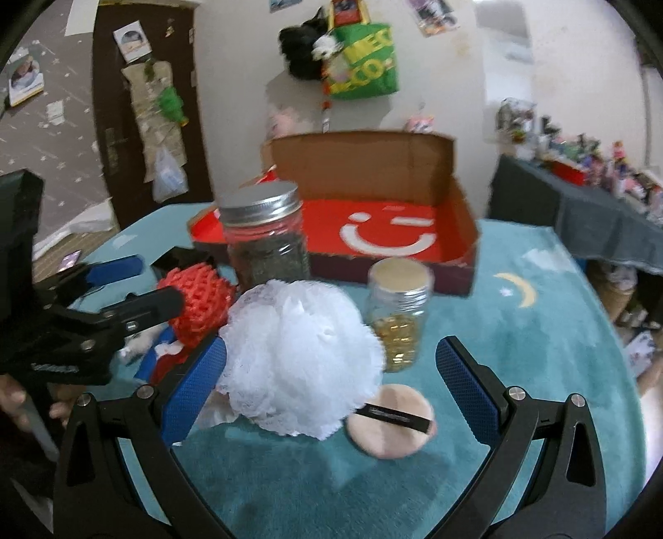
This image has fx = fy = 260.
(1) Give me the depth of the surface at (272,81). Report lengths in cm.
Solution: It's 116.3cm away.
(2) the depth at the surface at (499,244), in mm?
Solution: 325mm from the camera.
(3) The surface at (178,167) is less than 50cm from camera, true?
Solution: No
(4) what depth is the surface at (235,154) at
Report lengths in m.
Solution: The camera is 1.503m from the surface at (235,154).
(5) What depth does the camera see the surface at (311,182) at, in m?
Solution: Roughly 0.495m from the viewpoint.
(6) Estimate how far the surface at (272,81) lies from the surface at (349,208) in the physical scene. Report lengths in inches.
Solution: roughly 48.5in
